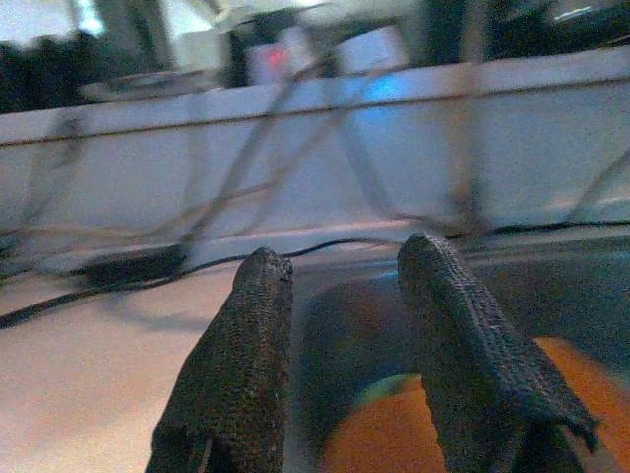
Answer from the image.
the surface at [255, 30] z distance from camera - 21 inches
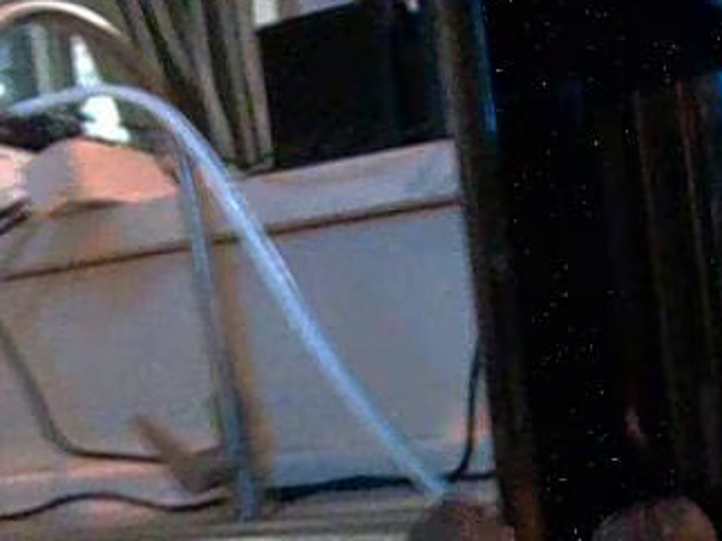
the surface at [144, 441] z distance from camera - 28 inches
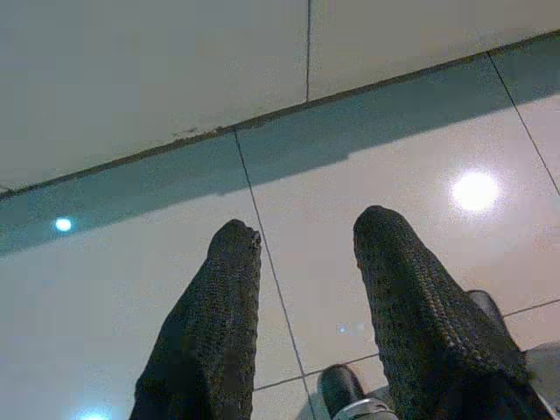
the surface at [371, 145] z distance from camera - 28 inches
